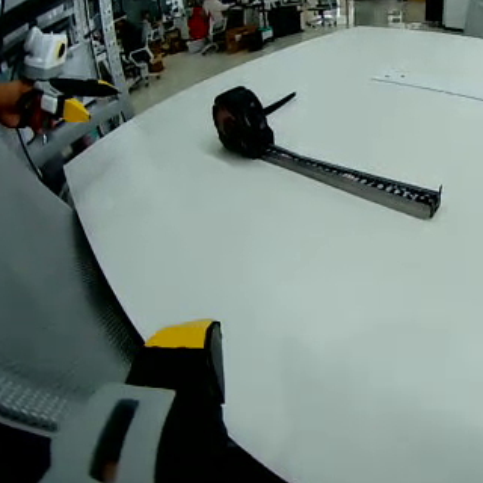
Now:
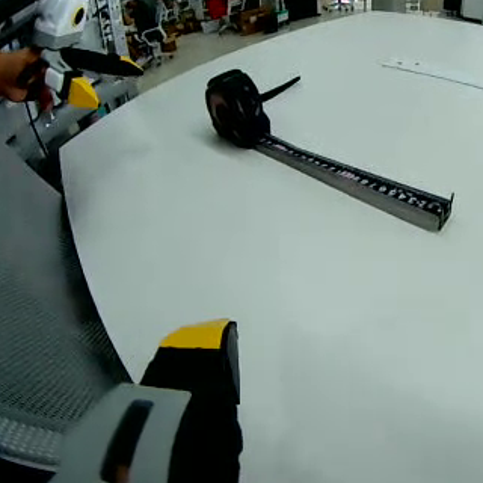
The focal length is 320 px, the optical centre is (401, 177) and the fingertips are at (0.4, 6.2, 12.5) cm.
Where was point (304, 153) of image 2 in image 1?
[308, 160]
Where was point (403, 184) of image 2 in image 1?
[398, 181]
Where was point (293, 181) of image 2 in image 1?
[298, 185]
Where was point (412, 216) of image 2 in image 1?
[407, 207]
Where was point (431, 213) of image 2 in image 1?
[423, 203]
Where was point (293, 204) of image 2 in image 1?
[301, 204]
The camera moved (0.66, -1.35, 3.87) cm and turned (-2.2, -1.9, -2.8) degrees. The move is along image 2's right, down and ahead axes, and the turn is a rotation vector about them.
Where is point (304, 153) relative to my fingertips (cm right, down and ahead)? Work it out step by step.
In image 1: (308, 160)
Lens distortion: small
Corrected for the turn = (308, 160) rotated by (2.2, 1.9, 2.8) degrees = (320, 144)
Parallax in x = 320 − 304 = 16 px
Pixels from centre = 320 − 401 = -81 px
Depth = (focal length × move right − pixels from centre × move ahead) / parallax = (320 × 0.66 − (-81) × 3.87) / 16 = (211.2 − (-313.47)) / 16 = 524.67 / 16 = 32.8 cm
Right of the camera ≈ -10.4 cm
Down from the camera ≈ -2.6 cm
Offset = (right, down, depth) − fingertips = (-10.4, -2.6, 32.8) − (0.4, 6.2, 12.5) = (-10.8, -8.8, 20.3) cm
Between the fingers? no
